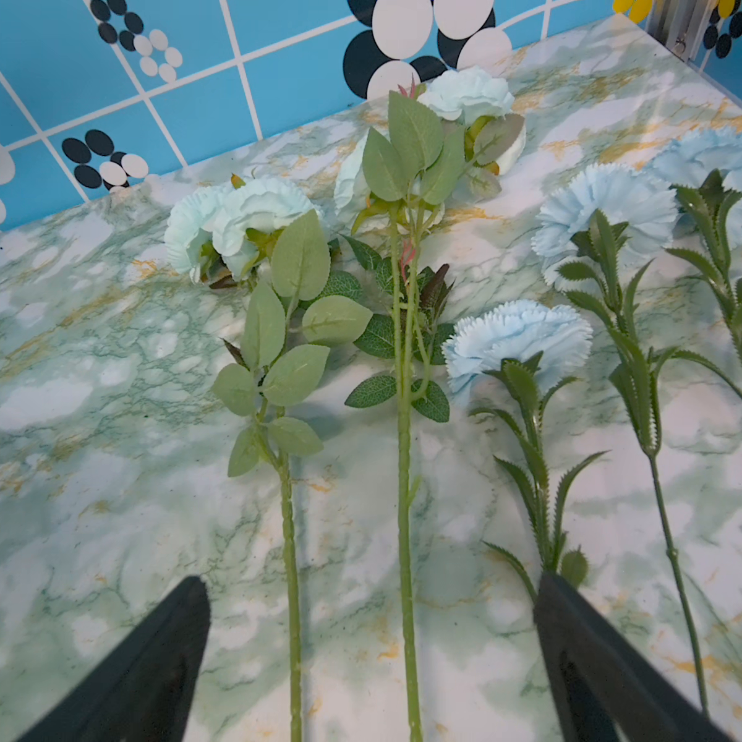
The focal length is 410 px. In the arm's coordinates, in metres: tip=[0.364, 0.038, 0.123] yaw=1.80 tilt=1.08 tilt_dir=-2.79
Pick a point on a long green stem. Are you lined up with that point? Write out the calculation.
Long green stem: at (673, 554)
Spot straight below the gripper: (413, 633)
Error right in the image ≈ 0.104 m
Error up in the image ≈ 0.024 m
Image right, in the arm's axes = (cos(yaw), sin(yaw)) = (cos(1.80), sin(1.80)) = (-0.227, 0.974)
Image up, in the arm's axes = (-sin(yaw), cos(yaw)) = (-0.974, -0.227)
Move = error right × image right + error up × image up = 0.104 × (-0.227, 0.974) + 0.024 × (-0.974, -0.227) = (-0.047, 0.096) m
New position = tip + move = (0.364, 0.038) + (-0.047, 0.096) = (0.317, 0.134) m
Length of the move = √((-0.047)² + 0.096²) = 0.107 m
Lined up (within 0.02 m)? 0.107 ≥ 0.02, so no
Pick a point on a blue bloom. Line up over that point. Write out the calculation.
Blue bloom: at (520, 328)
Spot straight below the gripper: (413, 633)
Error right in the image ≈ 0.061 m
Error up in the image ≈ 0.111 m
Image right, in the arm's axes = (cos(yaw), sin(yaw)) = (cos(1.80), sin(1.80)) = (-0.227, 0.974)
Image up, in the arm's axes = (-sin(yaw), cos(yaw)) = (-0.974, -0.227)
Move = error right × image right + error up × image up = 0.061 × (-0.227, 0.974) + 0.111 × (-0.974, -0.227) = (-0.122, 0.034) m
New position = tip + move = (0.364, 0.038) + (-0.122, 0.034) = (0.242, 0.072) m
Length of the move = √((-0.122)² + 0.034²) = 0.127 m
Already lined up (within 0.02 m)? 0.127 ≥ 0.02, so no
